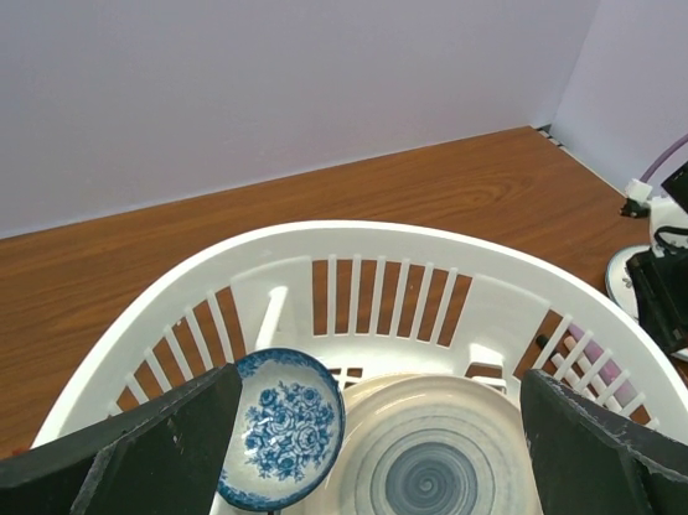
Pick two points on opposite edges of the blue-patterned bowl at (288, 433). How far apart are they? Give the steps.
Physical size ≈ 11.4 cm
Edges: (273, 509), (297, 352)
Apparent size = √((297 − 273)² + (509 − 352)²) = 159 px
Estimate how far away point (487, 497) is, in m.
0.350
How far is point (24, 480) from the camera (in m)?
0.066
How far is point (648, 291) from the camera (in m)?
0.474
